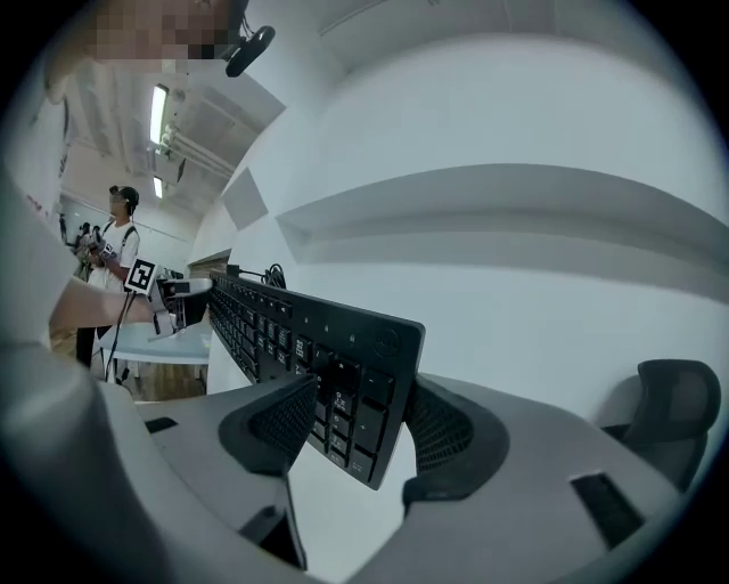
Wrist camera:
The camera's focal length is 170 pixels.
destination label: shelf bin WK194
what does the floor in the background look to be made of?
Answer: wood or wood-look planks
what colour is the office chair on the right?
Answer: black or dark grey
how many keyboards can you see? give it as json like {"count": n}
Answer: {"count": 1}
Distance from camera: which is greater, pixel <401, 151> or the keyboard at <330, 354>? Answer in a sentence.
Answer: Comparing pixel <401, 151> with the keyboard at <330, 354>, the object at greater depth is pixel <401, 151>.
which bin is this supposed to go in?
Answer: WK194
